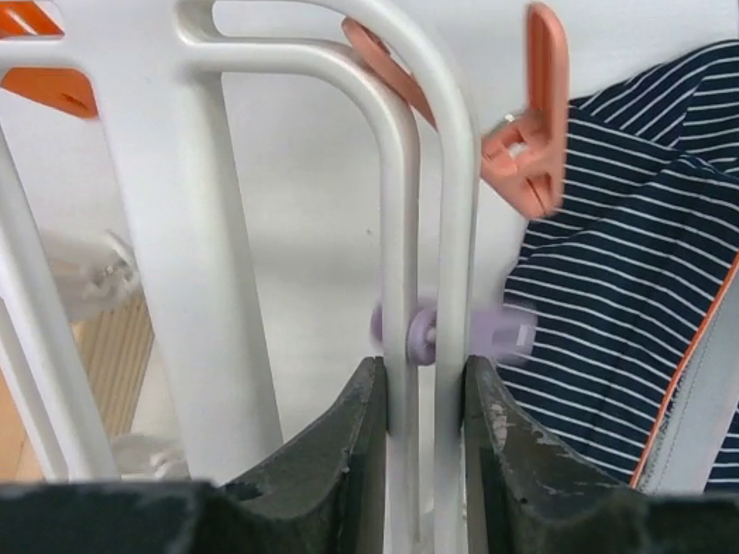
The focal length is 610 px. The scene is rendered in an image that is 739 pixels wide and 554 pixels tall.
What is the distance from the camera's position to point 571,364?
26.0 centimetres

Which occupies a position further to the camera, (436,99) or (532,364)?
(532,364)

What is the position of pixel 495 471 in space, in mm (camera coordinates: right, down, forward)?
(17, 25, 78)

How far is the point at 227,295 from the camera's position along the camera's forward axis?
0.15 metres

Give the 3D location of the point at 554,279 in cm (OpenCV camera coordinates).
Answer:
(8.3, 0.1, 26.5)

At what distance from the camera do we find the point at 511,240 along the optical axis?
27.7 cm

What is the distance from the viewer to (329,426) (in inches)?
3.80

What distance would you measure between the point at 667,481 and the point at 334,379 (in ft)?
0.52

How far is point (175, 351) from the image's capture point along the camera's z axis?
0.16 meters

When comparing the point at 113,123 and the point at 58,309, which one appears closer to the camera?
the point at 113,123

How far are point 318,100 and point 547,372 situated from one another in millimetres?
172

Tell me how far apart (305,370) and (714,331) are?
0.19 m

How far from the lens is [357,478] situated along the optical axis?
7.7cm

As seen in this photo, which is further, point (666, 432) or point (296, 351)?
point (296, 351)

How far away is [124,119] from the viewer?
13.2 cm

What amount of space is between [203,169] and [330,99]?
0.18 meters

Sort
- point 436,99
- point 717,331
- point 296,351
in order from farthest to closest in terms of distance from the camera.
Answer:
point 296,351 → point 717,331 → point 436,99

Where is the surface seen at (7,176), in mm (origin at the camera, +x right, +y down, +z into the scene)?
(-87, -24, 158)

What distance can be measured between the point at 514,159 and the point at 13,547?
0.434 feet

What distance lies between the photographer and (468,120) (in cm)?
11.3

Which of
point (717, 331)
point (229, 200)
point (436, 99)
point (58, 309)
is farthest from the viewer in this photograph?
point (717, 331)

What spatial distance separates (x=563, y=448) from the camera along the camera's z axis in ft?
0.27

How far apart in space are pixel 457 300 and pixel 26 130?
318 mm
